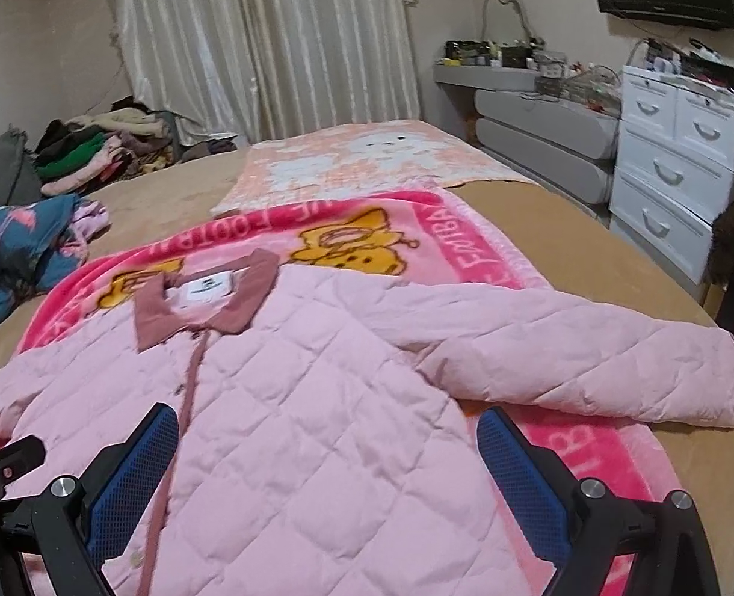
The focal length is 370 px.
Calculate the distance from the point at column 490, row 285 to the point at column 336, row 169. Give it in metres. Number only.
0.733
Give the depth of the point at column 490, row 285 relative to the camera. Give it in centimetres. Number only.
43.2
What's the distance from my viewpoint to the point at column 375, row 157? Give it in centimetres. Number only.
107.5
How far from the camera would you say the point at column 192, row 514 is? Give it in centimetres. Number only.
23.3
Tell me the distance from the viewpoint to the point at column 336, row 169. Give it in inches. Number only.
40.5
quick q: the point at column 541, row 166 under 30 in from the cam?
no
